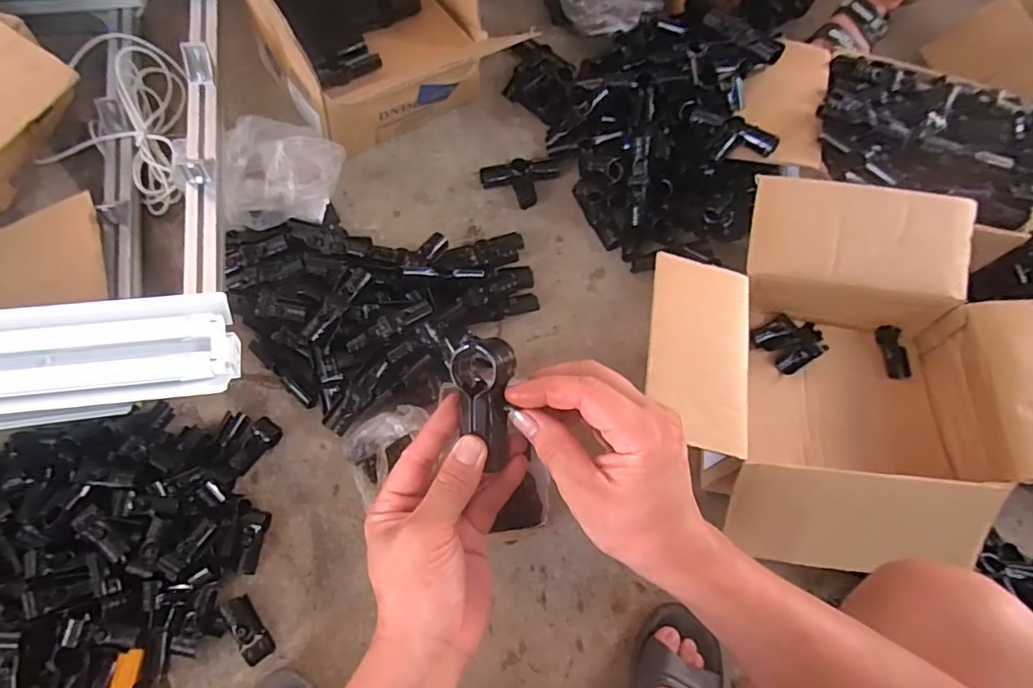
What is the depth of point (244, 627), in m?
0.69
